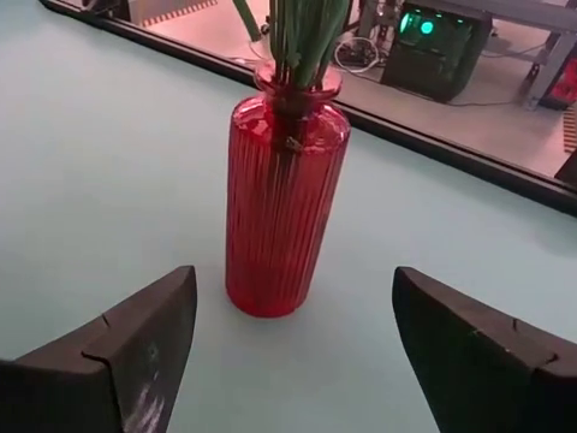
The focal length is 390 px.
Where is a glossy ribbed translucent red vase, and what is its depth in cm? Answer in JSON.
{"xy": [289, 130], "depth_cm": 14.4}
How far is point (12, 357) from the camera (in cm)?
19.2
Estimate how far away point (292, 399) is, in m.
0.187
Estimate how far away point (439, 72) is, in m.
2.296
